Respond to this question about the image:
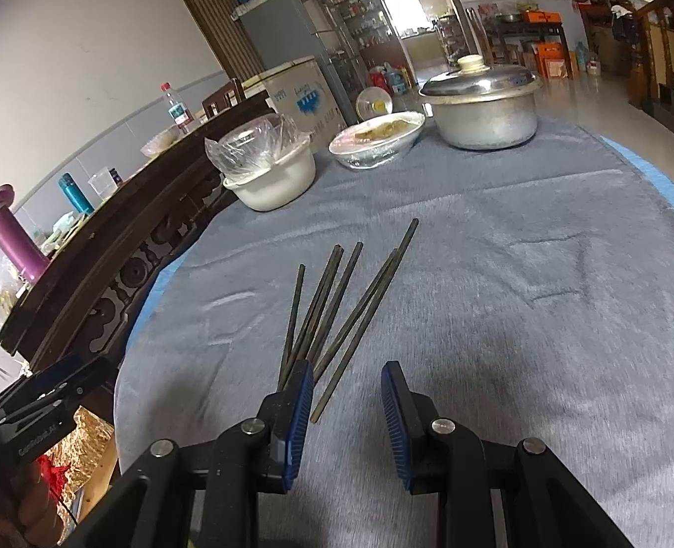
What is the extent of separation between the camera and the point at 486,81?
33.7 centimetres

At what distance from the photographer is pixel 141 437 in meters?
0.269

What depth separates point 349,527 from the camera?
0.146 meters

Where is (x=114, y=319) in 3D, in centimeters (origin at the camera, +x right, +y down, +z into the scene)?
(-41.2, 7.9, 45.1)

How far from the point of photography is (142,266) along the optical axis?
51.8cm

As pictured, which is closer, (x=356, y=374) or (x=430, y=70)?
(x=356, y=374)

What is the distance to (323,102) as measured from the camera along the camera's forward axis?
216.8 cm

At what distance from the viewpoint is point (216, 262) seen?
1.595ft

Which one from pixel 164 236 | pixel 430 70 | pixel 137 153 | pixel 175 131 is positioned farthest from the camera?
pixel 430 70

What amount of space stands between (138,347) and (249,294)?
0.224 m

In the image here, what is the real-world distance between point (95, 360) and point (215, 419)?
13.0 centimetres

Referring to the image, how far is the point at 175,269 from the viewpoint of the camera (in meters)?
0.540

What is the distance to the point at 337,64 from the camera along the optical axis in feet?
8.113

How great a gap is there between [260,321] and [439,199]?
0.842 ft

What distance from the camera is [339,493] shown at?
16.6 centimetres

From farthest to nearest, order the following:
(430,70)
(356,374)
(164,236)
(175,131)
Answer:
(430,70), (175,131), (164,236), (356,374)

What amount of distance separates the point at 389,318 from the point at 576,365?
161 mm

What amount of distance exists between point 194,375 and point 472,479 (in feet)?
1.077

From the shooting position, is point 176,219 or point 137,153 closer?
point 176,219

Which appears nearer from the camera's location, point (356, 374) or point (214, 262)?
point (356, 374)

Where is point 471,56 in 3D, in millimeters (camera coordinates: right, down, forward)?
(206, -344, 354)

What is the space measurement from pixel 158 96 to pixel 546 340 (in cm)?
222.3

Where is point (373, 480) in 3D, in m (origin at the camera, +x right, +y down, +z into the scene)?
(0.023, 0.135, 0.166)
